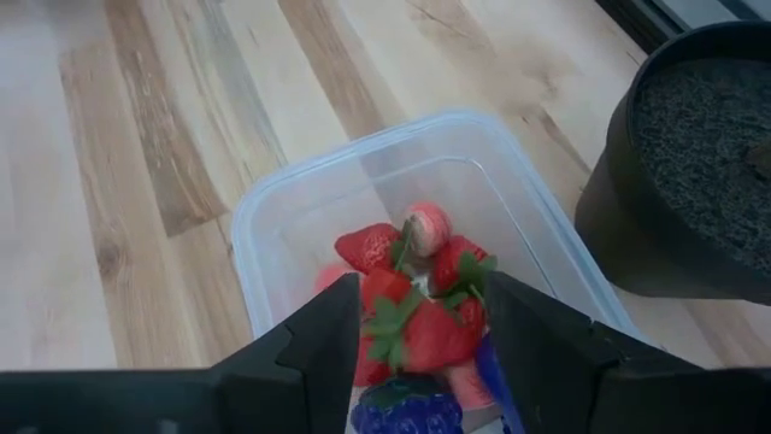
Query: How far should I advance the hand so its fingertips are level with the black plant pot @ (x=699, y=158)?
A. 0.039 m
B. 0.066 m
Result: B
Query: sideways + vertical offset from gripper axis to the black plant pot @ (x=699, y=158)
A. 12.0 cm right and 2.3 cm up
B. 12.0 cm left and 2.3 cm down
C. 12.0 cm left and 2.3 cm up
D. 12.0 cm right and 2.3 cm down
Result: A
